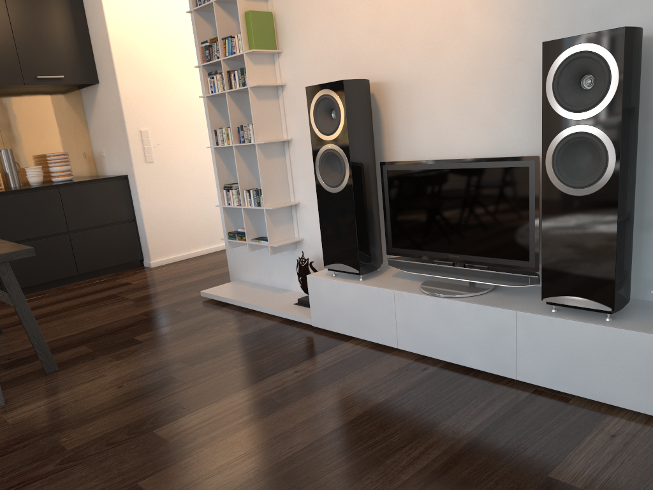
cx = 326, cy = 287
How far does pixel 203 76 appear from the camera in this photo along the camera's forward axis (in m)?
3.65

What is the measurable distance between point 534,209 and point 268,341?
1599 mm

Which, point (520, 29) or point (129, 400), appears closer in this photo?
point (520, 29)

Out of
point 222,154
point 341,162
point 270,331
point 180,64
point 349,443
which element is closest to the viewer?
point 349,443

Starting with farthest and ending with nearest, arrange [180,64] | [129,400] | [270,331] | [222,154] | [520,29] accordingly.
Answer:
[180,64]
[222,154]
[270,331]
[129,400]
[520,29]

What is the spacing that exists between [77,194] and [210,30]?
2174mm

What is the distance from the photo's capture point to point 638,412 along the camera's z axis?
2.07 metres

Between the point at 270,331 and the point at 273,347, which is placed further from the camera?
the point at 270,331

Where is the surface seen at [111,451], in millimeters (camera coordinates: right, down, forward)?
(-833, 635, 2184)

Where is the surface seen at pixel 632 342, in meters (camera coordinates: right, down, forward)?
(1.08, 0.20, 1.99)

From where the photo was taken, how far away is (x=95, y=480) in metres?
2.00

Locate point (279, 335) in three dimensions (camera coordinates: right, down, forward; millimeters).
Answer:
(-270, 276, 3252)

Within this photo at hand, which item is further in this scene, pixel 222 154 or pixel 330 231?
pixel 222 154

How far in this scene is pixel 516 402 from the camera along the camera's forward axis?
223cm

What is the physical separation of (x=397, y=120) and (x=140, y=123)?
10.3 ft

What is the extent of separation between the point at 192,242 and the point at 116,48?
1876 mm

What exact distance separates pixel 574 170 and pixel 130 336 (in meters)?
2.67

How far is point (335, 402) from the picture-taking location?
2.39 metres

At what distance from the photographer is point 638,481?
170 cm

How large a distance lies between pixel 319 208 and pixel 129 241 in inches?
119

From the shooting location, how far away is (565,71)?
6.40 ft

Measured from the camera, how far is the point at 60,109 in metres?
5.48

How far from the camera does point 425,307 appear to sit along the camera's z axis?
2632 millimetres
